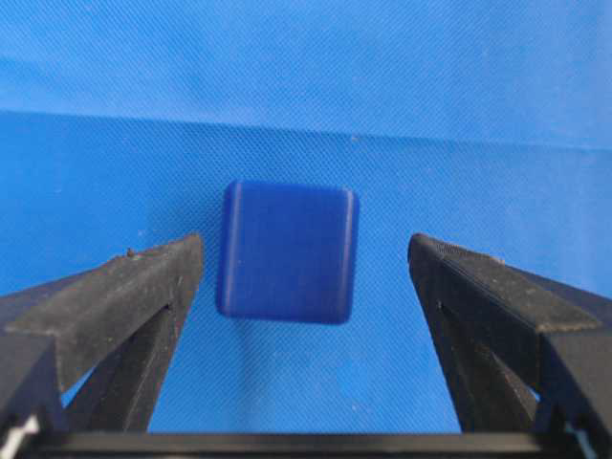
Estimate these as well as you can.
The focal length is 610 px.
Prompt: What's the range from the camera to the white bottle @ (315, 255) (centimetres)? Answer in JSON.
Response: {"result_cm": null}

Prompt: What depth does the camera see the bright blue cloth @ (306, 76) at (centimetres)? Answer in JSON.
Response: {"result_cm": 22.7}

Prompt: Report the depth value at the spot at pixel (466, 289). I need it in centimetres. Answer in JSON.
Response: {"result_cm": 11.9}

